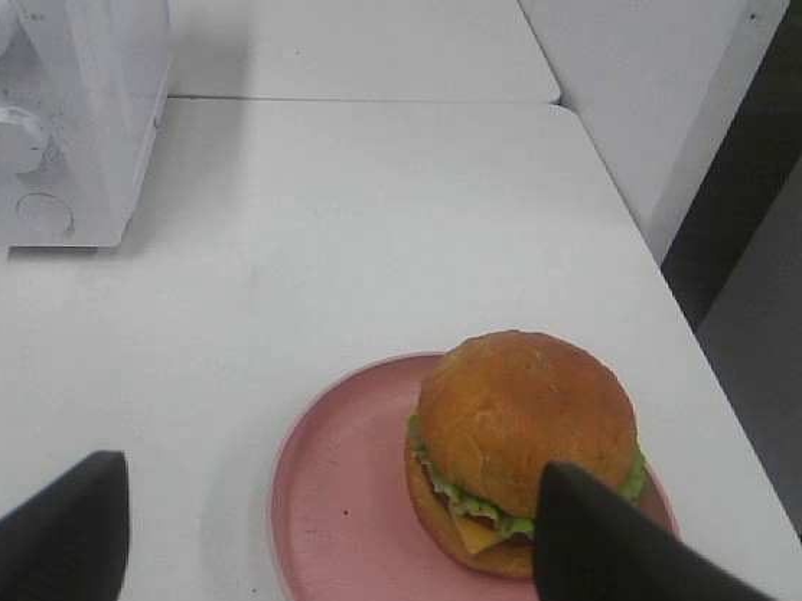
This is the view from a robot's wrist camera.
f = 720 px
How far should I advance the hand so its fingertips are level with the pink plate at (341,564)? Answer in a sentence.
Depth-wise, along the approach, the pink plate at (341,564) lies in front of the fingers by 19.4 centimeters.

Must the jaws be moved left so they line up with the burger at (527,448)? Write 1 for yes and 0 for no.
0

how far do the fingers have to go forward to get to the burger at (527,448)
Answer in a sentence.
In the pointing direction, the distance still to close between the jaws and the burger at (527,448) is 16.9 centimeters.

